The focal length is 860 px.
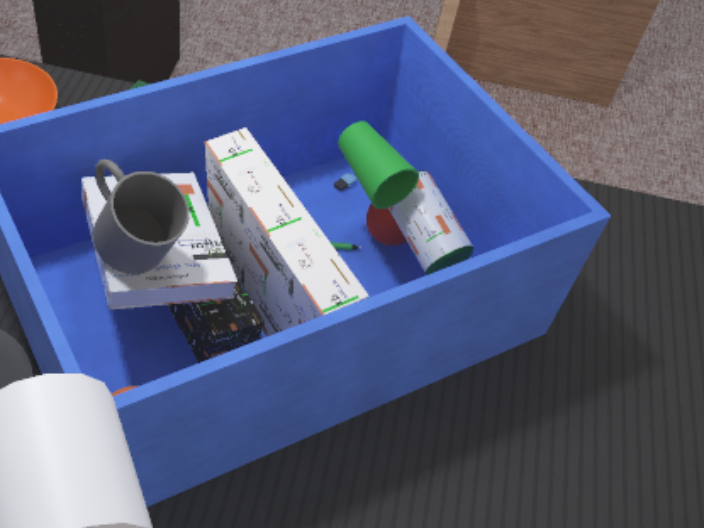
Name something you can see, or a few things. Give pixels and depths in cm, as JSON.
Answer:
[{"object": "box", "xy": [273, 238], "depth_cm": 91.2}, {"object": "cup", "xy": [377, 165], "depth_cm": 103.8}, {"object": "can", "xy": [431, 226], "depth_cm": 106.6}]

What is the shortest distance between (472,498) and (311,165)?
54.0 centimetres

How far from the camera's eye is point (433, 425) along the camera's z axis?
40.31 inches

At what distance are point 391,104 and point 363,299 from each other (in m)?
0.465

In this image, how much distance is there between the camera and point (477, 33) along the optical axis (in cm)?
272.4

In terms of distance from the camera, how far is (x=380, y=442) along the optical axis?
998 mm

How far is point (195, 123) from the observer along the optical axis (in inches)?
42.52

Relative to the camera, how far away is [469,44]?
2759mm

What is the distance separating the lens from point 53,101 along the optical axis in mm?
1228

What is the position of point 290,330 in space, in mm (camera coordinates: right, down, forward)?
(-58, 63, 810)

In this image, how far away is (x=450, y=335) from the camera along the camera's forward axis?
3.233 ft

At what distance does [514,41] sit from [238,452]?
210.3 centimetres

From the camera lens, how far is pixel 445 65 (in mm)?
1117

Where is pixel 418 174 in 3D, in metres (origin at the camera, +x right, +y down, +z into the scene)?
(0.079, -0.108, 1.056)
